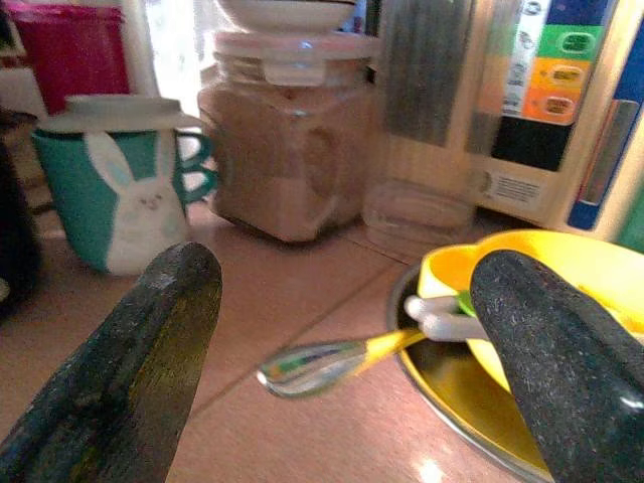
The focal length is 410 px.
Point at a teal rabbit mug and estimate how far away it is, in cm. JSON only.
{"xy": [115, 168], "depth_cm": 22.6}
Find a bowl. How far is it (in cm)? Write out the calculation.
Position in the image: (256, 15)
Endpoints: (227, 16), (349, 16)
Size in the image = 349 - 227 = 122 px
Physical size ≈ 7.8 cm
Distance from the camera = focal length * physical size / size in the image = 410 * 7.8 / 122 = 26.2 cm
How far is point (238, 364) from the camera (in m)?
0.209
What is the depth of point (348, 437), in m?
0.173
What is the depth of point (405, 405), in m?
0.186
